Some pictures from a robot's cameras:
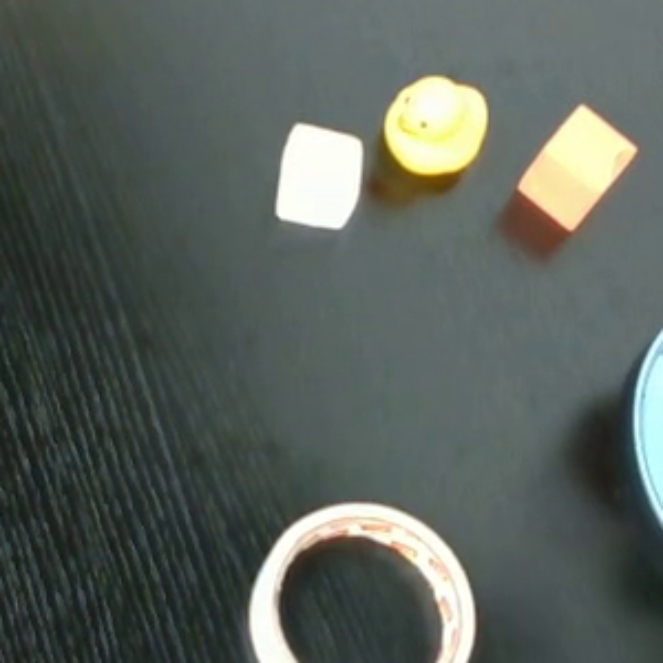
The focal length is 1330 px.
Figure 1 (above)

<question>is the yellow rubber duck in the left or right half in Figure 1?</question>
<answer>right</answer>
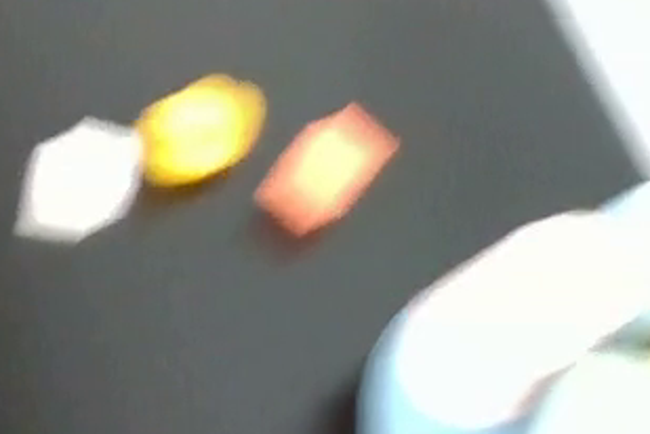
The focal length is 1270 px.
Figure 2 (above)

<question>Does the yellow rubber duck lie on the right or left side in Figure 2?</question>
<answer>left</answer>
